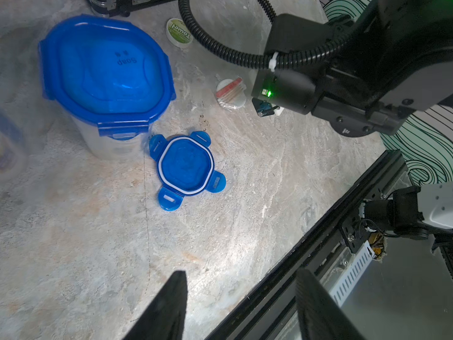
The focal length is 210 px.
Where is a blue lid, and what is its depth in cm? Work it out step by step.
Location: (106, 68)
Opposite edges: (75, 116), (136, 27)
Apparent size = √((136 - 75)² + (116 - 27)²) = 108 px
Actual size ≈ 8.5 cm
Depth = focal length × actual size / apparent size = 210 × 8.5 / 108 = 16.5 cm
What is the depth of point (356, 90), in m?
0.170
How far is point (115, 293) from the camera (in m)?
0.243
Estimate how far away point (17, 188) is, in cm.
22.1
